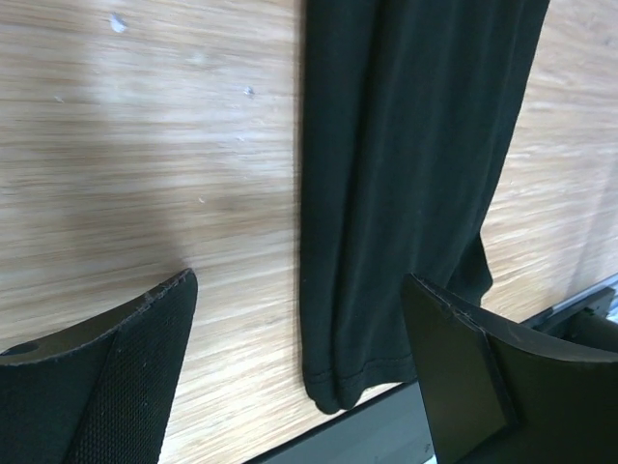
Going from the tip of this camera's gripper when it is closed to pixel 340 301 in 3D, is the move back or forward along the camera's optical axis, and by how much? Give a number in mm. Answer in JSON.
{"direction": "forward", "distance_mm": 50}

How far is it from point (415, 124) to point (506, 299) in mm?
220

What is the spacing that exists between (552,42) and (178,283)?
0.855 feet

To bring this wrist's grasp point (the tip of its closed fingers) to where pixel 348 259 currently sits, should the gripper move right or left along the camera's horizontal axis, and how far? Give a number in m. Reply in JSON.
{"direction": "right", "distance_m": 0.023}

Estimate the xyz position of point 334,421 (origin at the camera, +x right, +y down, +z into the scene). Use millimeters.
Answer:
(16, 124, 249)

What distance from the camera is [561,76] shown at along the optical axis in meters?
0.253

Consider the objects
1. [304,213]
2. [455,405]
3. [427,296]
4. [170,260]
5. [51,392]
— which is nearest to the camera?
[51,392]

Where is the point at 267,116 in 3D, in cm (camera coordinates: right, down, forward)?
(-1.6, -4.5, 14.6)

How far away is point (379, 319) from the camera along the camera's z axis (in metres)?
0.223

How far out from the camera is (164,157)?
0.130 metres

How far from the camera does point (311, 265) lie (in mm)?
182

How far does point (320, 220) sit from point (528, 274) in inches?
10.12

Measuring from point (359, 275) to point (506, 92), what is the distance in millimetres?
138

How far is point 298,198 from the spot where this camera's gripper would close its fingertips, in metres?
0.039

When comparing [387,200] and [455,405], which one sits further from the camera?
[387,200]

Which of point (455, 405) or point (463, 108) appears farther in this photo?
point (463, 108)

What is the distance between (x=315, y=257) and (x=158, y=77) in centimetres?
10.0

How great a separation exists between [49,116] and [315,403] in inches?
7.76

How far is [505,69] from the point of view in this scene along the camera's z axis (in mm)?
200

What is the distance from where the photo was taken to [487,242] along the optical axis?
10.88 inches

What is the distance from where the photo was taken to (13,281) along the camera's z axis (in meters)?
0.118

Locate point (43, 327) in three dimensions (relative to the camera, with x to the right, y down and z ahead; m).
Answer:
(-0.090, 0.032, 0.127)

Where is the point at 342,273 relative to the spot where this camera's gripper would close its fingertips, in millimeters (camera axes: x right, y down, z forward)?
(20, 2, 44)

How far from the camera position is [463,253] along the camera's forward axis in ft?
0.808

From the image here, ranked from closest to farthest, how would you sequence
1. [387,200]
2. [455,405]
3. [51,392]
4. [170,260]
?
[51,392] < [455,405] < [170,260] < [387,200]

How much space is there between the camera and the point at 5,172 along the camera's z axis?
10.7 cm

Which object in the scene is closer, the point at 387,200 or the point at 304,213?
the point at 304,213
